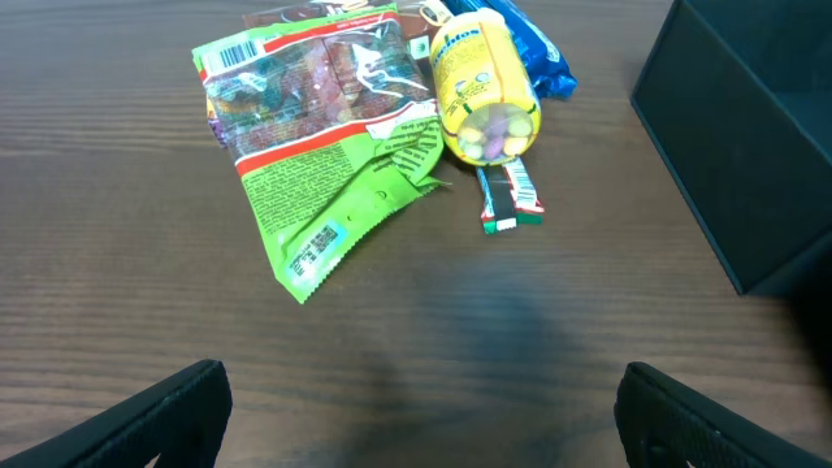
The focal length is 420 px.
Am I supposed to move up or down in my camera frame to point at the blue packet seen at (544,60)? up
Give me the fingertip distance to the green snack packet seen at (325,103). In inches, please. 8.1 inches
Can you see if the blue packet seen at (544,60) is left of the fingertips? Answer yes or no. no
How much more forward travel do the fingers need to be level with the blue packet seen at (544,60) in inches? 10.3 inches
